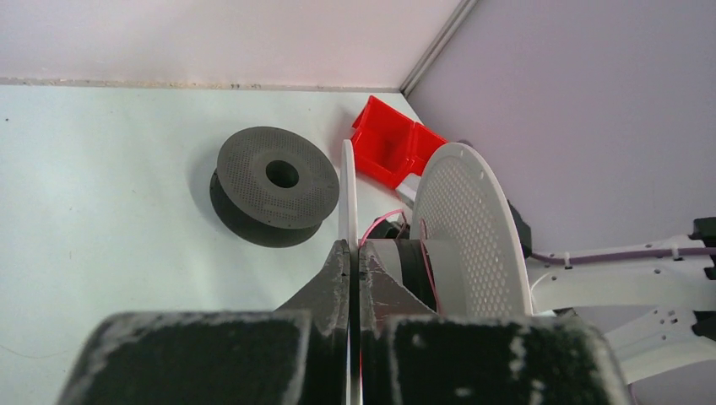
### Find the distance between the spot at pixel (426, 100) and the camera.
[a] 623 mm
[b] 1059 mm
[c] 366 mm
b

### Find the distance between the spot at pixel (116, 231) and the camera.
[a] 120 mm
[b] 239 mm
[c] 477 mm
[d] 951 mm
c

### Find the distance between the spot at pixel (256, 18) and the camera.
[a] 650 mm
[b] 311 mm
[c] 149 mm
a

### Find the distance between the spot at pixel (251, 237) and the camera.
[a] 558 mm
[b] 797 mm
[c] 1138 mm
a

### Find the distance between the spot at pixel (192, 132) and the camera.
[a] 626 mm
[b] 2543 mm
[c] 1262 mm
a

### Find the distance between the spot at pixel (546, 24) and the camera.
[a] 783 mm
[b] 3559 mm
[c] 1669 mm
a

